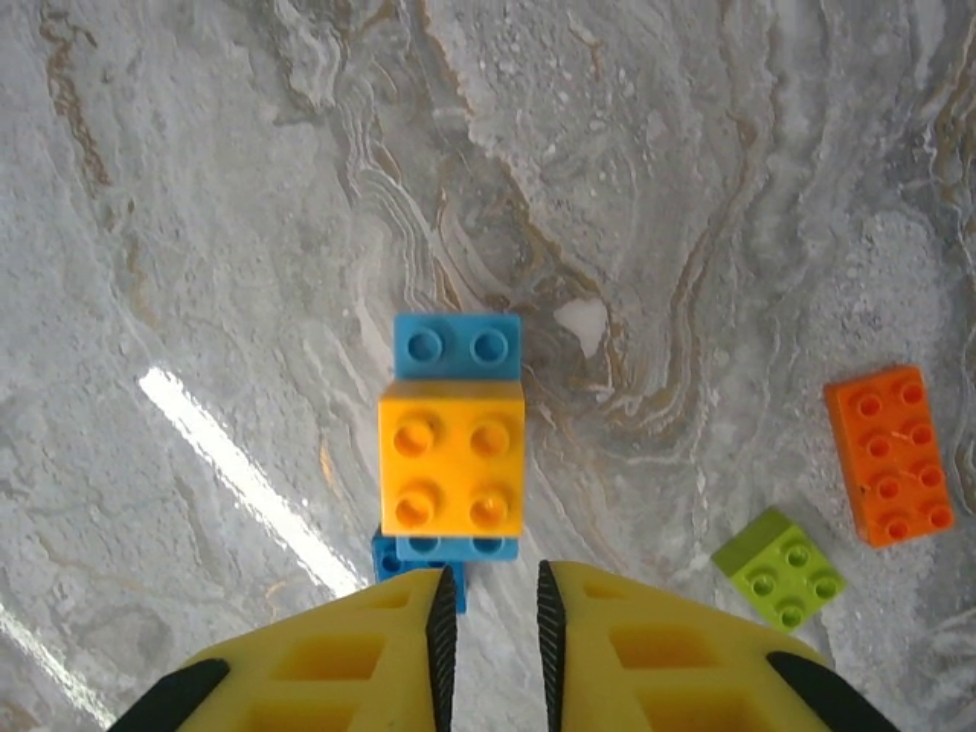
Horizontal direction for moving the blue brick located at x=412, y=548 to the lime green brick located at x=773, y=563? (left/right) Right.
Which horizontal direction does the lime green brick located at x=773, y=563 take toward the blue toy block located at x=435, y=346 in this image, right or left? Left.
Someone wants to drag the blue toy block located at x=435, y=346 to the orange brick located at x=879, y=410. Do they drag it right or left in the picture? Right.
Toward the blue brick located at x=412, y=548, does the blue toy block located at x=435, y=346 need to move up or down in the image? Down.
